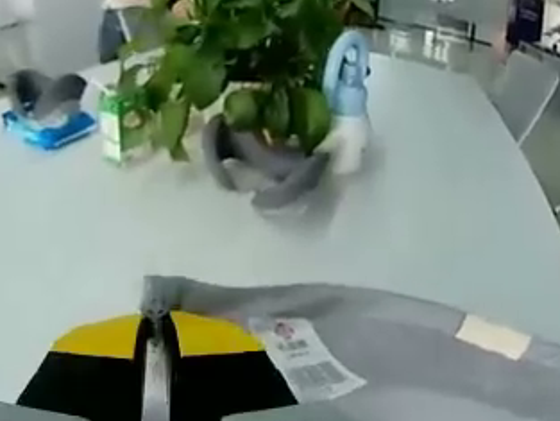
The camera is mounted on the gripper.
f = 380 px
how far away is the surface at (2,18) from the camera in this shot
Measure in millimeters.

Around 2159 mm.

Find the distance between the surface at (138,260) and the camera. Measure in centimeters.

Depth: 37.3 cm.

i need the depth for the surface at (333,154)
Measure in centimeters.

It's about 53.9 cm away.

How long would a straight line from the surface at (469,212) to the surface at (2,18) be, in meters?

The distance is about 3.338 m.

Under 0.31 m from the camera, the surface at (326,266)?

no

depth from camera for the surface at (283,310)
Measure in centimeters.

Close to 14.6 cm.

